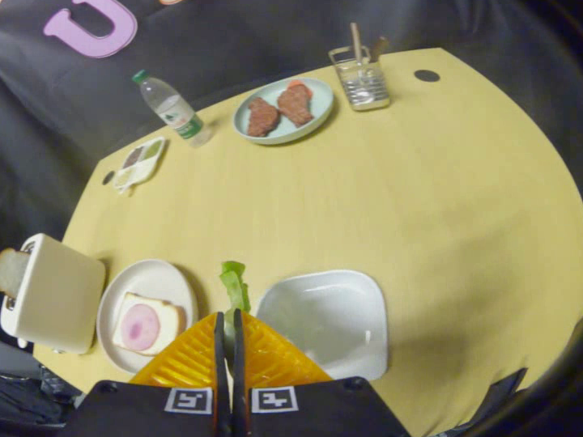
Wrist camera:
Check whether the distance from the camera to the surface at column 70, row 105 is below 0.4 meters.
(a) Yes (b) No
(b)
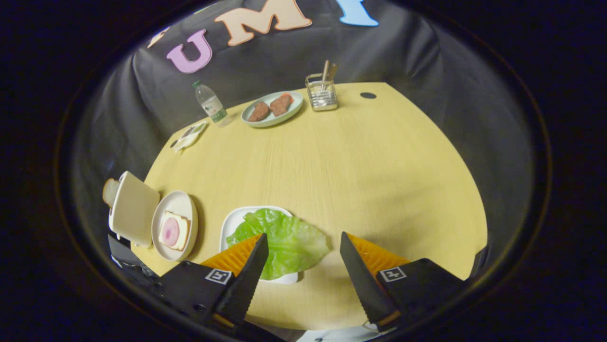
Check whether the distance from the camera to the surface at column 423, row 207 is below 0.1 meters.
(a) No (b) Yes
(a)
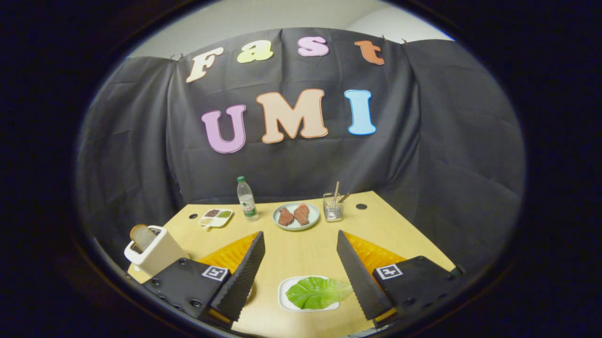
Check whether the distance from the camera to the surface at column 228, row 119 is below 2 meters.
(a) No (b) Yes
(b)
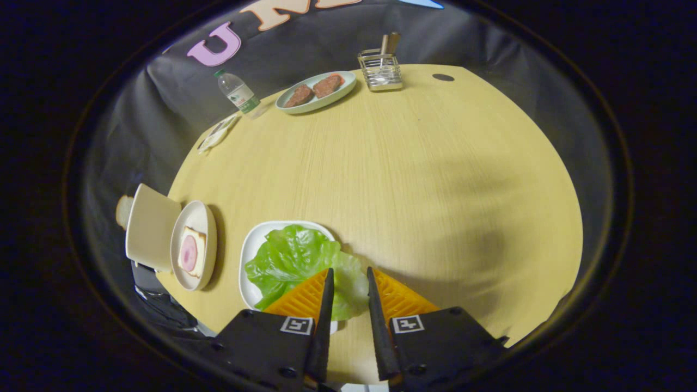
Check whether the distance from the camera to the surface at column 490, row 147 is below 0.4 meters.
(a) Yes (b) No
(a)
